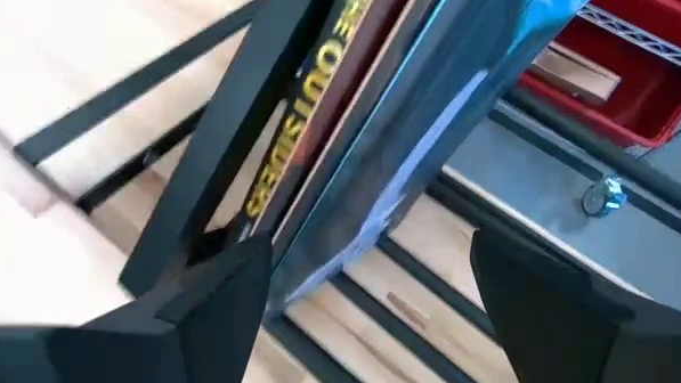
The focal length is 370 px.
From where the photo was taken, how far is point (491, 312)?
0.316 ft

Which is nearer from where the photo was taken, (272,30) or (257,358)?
(272,30)

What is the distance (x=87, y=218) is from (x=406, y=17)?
1.012 feet

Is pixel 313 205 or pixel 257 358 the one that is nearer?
pixel 313 205

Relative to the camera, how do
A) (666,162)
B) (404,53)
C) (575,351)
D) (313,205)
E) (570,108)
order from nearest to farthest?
(575,351) < (404,53) < (313,205) < (570,108) < (666,162)

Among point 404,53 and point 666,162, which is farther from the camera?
point 666,162

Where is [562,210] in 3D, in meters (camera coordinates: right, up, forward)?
(0.833, -0.070, 1.373)

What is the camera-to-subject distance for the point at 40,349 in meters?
0.034

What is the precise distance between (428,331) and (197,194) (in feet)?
0.716

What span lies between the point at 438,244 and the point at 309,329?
0.131 metres

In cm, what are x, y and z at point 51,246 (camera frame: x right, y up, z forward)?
(-22.7, -4.3, 29.1)

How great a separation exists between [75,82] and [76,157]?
0.048 metres

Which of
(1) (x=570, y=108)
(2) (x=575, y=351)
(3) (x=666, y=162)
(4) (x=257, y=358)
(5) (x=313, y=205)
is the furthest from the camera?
(3) (x=666, y=162)

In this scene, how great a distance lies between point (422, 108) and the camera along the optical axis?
0.143 m

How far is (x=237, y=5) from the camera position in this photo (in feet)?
0.760

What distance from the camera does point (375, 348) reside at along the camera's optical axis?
0.278 m

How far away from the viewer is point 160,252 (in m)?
0.155

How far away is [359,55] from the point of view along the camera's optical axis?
0.380 ft

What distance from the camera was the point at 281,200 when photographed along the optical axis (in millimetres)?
143

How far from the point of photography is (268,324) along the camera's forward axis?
27.6 cm

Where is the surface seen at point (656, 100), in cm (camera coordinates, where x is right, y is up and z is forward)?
(101.2, 29.1, 116.4)

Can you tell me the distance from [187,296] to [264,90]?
0.084 meters
